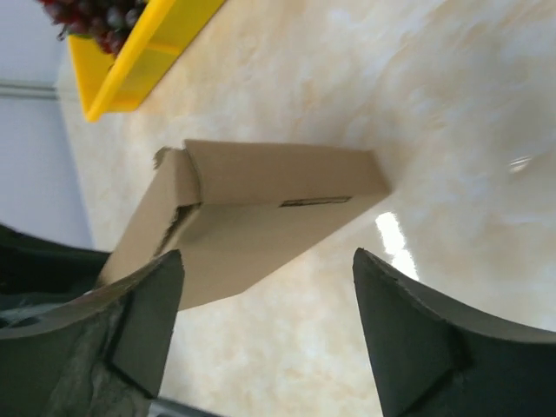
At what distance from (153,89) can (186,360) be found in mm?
367

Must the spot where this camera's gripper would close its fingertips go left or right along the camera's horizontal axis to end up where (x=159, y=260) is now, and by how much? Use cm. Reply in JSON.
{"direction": "left", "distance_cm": 4.0}

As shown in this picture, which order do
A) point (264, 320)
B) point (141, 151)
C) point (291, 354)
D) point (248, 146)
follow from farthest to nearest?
point (141, 151) > point (264, 320) > point (291, 354) > point (248, 146)

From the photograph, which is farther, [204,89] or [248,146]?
[204,89]

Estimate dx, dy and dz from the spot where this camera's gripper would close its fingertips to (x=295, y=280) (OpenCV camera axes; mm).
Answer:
(19, 38, 138)

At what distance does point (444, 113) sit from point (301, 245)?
126mm

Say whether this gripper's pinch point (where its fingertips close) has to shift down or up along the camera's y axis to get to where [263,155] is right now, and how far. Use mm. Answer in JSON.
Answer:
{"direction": "up", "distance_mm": 47}

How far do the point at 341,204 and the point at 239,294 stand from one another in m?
0.196

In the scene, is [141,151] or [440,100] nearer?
[440,100]

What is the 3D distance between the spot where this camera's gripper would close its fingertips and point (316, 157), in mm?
67

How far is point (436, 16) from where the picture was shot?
0.585 feet

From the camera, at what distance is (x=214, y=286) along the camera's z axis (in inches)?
10.39

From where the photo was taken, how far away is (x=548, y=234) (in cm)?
15.7

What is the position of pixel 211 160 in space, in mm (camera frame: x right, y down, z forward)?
(-29, -22, 148)

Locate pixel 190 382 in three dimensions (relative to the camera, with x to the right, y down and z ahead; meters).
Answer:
(-0.123, 0.241, 0.475)

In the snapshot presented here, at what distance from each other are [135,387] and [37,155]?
0.869m

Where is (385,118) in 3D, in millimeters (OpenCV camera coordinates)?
(66, -57, 208)

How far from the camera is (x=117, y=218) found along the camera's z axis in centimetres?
60.0

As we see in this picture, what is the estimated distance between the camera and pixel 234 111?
315mm

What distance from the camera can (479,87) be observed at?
0.168 m

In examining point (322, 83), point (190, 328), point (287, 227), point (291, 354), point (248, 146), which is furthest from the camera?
point (190, 328)

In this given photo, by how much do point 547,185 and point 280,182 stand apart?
123 millimetres

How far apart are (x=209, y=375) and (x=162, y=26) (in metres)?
0.395

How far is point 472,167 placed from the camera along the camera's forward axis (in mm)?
176

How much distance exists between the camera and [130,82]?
0.384 meters

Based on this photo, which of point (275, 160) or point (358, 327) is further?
point (358, 327)

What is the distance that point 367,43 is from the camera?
0.209 meters
